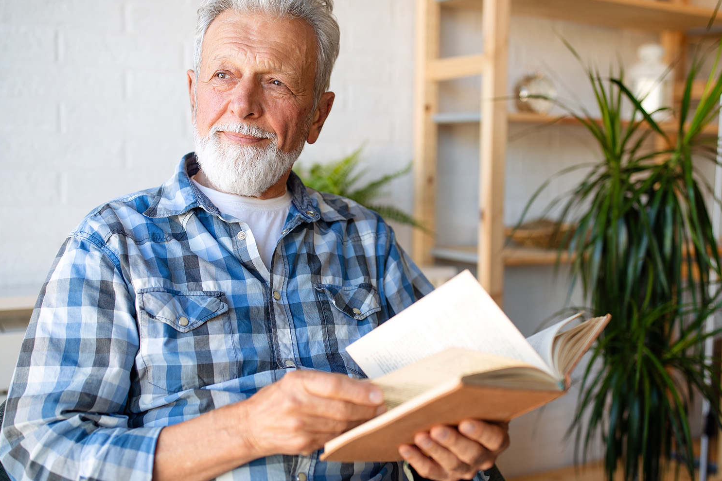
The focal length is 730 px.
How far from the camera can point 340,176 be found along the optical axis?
2.07 m

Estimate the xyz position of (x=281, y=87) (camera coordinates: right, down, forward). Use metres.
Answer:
(-0.15, -0.29, 1.37)

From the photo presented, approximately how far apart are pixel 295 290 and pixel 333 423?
1.37 ft

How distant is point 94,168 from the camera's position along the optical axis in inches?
78.8

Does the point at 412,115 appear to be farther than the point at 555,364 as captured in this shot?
Yes

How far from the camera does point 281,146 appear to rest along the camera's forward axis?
137 cm

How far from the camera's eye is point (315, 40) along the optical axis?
4.65 ft

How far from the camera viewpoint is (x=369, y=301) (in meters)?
1.35

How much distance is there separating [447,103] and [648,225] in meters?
1.00

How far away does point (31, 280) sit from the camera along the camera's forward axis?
1939 mm

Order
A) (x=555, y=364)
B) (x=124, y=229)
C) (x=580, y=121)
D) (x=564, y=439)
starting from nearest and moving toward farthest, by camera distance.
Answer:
1. (x=555, y=364)
2. (x=124, y=229)
3. (x=580, y=121)
4. (x=564, y=439)

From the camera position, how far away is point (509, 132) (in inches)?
104

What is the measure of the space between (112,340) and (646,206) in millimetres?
1282

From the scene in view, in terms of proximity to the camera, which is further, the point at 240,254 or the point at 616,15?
the point at 616,15

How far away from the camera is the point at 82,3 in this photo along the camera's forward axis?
1.96 metres

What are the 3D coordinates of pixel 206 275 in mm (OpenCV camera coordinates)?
(-255, 59, 1210)

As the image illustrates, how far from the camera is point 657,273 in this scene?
5.88 ft

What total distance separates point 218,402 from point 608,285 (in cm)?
110

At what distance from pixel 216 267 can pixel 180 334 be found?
14 cm

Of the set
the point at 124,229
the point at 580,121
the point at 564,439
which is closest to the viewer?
the point at 124,229

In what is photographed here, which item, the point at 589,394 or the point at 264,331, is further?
the point at 589,394

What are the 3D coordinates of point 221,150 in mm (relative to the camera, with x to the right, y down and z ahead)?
(-252, -164, 1329)

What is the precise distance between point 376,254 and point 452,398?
71cm
